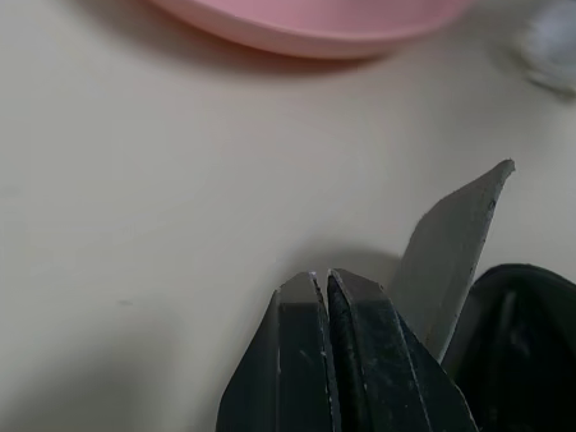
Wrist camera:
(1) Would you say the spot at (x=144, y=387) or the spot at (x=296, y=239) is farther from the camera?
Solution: the spot at (x=296, y=239)
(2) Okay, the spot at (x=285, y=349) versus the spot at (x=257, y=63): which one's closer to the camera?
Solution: the spot at (x=285, y=349)
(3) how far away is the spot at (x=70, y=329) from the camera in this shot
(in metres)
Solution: 0.123 m
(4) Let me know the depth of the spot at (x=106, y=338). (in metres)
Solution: 0.124 m
